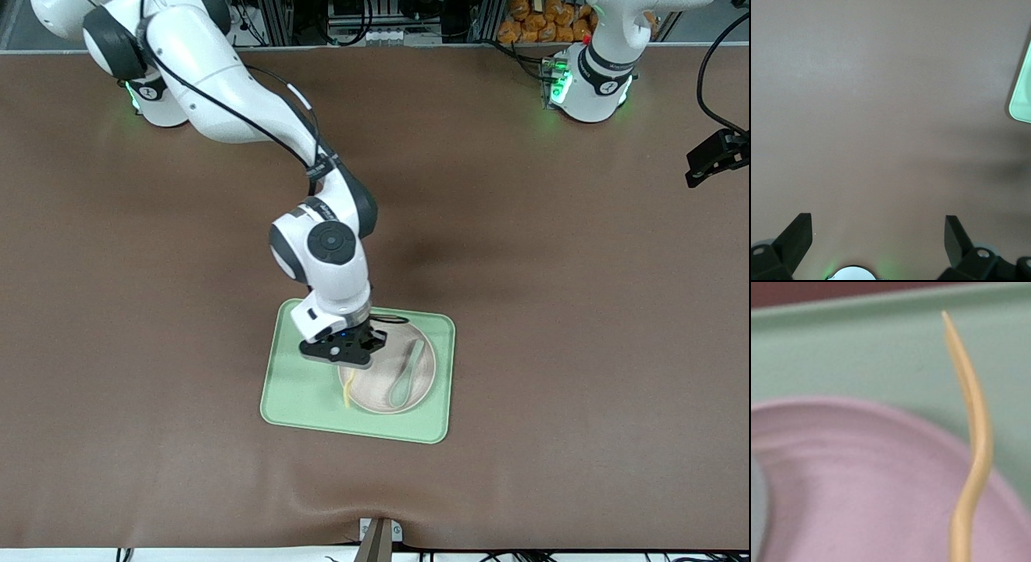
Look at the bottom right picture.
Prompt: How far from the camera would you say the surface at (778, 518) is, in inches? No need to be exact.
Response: Approximately 9 in.

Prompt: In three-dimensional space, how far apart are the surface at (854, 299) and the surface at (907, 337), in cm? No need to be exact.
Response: Approximately 3 cm.

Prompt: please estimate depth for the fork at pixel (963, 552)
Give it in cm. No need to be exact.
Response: Approximately 15 cm.

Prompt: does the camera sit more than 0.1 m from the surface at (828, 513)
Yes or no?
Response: Yes.

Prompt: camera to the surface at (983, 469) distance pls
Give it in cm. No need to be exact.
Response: Approximately 16 cm.

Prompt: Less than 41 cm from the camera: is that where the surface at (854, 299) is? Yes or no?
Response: Yes.

